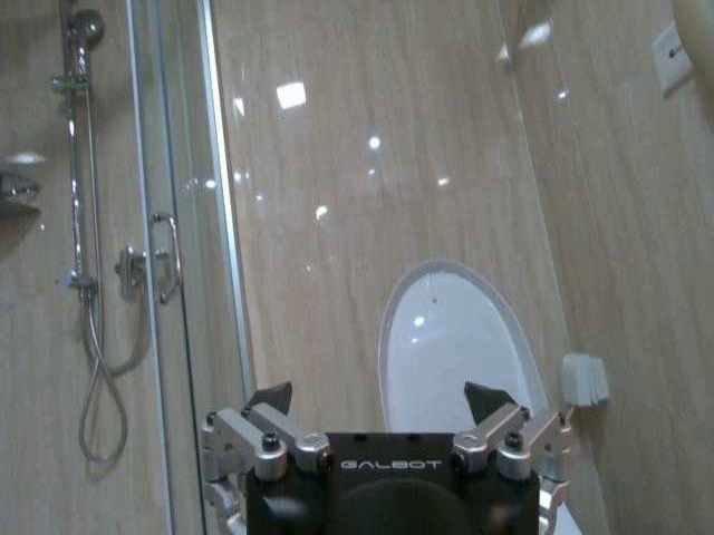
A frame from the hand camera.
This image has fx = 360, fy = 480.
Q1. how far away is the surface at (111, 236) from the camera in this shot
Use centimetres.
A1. about 124.8 centimetres

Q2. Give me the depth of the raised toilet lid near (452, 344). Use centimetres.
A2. about 95.9 centimetres

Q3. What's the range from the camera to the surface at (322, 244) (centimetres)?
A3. about 126.0 centimetres

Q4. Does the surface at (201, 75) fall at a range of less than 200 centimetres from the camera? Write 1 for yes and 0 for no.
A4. 1

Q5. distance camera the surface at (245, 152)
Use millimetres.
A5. about 1301 millimetres

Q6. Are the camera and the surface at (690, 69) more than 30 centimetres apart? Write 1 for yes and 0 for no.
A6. 1

